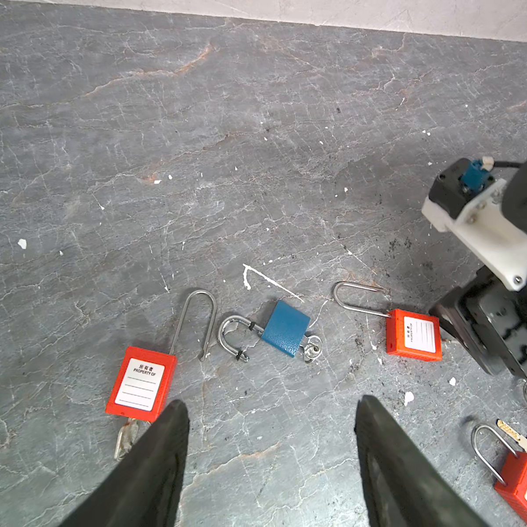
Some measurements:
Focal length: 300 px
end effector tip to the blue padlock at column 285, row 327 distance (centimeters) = 17
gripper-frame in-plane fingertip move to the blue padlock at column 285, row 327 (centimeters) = 1 to the right; 9 down
